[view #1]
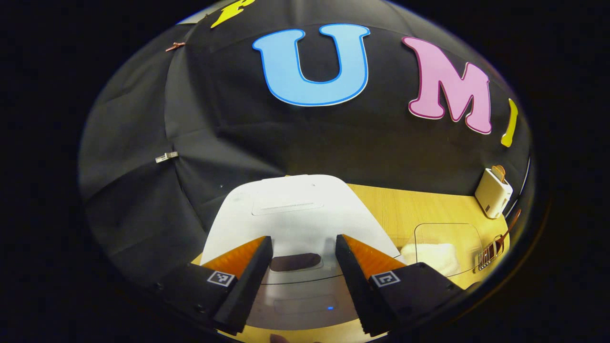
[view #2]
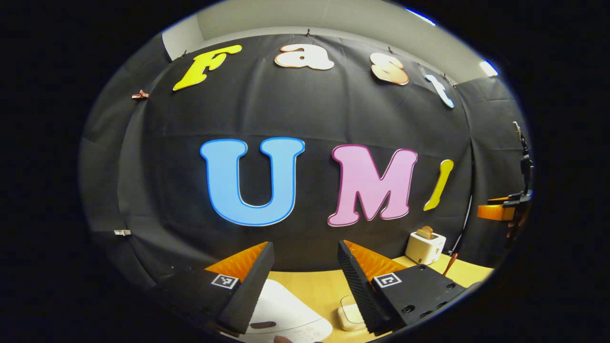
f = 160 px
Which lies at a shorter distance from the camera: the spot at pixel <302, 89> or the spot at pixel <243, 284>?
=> The spot at pixel <243, 284>
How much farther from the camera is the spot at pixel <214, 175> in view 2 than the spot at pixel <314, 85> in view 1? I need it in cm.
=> 7.6 cm
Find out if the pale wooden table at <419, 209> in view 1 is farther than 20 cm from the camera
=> Yes
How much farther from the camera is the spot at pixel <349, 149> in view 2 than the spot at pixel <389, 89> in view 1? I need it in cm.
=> 16.2 cm
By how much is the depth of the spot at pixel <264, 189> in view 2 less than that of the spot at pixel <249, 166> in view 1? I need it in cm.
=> 19.8 cm
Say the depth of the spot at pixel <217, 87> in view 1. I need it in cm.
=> 41.4 cm
